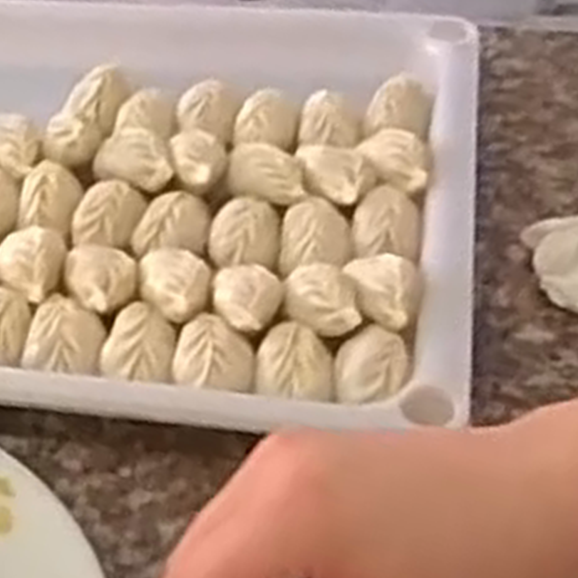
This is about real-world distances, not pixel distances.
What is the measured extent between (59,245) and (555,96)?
27.5 centimetres

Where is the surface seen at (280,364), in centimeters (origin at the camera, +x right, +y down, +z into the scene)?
(-0.3, 2.8, 48.3)

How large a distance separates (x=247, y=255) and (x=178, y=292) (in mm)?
46

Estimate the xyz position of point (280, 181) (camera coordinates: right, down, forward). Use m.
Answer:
(-0.004, -0.046, 0.556)

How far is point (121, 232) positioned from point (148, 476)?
0.10 meters

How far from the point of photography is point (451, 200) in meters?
0.55

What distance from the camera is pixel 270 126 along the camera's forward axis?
58.7 cm

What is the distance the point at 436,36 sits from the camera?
2.070ft

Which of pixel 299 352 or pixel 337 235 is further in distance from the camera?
pixel 337 235

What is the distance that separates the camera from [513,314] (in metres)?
0.56

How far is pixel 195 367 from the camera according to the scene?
0.48 meters

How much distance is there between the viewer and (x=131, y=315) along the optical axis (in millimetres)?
499

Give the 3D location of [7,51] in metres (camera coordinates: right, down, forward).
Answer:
(-0.147, -0.125, 0.672)

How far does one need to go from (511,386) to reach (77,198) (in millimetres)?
197

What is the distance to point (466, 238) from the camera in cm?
53.1

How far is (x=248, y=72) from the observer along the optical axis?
2.168 feet

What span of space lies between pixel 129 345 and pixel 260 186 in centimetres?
10.7

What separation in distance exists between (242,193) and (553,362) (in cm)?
14.5

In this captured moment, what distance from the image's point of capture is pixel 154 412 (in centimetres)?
47.2
